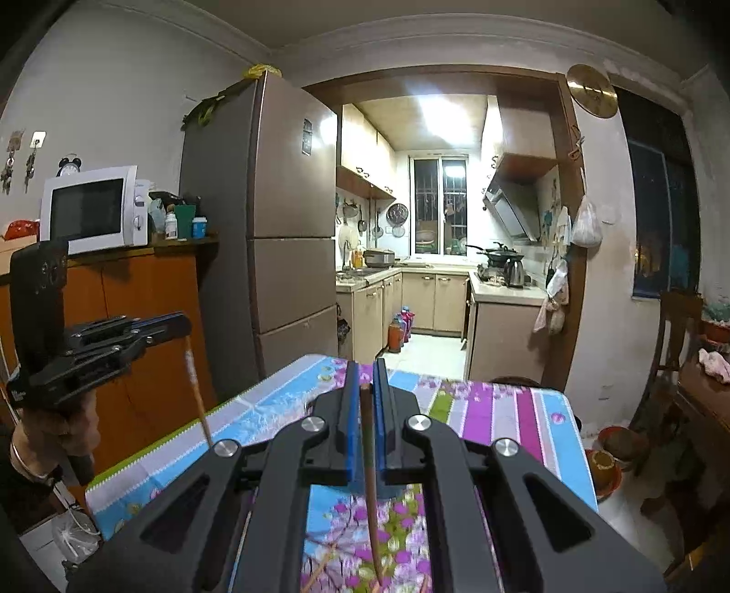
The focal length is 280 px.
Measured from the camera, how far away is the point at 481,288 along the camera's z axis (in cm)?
178.7

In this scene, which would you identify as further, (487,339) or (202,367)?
(487,339)

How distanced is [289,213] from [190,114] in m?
0.835

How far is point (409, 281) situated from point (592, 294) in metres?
2.230

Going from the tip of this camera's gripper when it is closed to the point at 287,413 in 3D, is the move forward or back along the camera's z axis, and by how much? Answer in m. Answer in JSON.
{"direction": "forward", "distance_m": 0.441}

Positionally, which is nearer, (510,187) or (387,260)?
(510,187)

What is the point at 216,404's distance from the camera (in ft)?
3.518

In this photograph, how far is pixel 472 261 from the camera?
3370 mm

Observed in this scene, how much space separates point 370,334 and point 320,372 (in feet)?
5.073

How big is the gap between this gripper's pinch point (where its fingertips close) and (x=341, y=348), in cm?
187.1

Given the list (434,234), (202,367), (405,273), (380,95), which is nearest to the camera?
(202,367)

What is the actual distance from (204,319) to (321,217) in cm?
73.4

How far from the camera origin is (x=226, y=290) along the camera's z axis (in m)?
1.027

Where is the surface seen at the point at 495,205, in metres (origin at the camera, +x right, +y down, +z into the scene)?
(1.306, -0.980, 2.520)

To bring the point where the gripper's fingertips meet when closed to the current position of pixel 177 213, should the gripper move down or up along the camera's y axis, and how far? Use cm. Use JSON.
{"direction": "up", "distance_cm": 35.9}

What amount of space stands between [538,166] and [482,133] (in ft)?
4.499

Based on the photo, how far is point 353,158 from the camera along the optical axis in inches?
82.52

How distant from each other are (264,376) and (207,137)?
3.607 ft

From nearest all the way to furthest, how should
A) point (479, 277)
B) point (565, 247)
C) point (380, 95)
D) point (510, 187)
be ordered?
point (565, 247) → point (380, 95) → point (510, 187) → point (479, 277)

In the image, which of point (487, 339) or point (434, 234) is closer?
point (487, 339)

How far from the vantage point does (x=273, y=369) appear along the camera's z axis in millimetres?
1065

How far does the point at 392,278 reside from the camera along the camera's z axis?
2.850 metres

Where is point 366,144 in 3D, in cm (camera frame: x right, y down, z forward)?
(-0.7, -149.8, 237.8)

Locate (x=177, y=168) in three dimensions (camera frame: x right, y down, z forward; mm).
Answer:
(-974, -689, 1077)

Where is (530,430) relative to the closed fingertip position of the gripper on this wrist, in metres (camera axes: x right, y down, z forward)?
(0.340, 0.232, 0.336)

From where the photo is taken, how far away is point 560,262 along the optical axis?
50.31 inches

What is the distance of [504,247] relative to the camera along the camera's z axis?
2264 millimetres
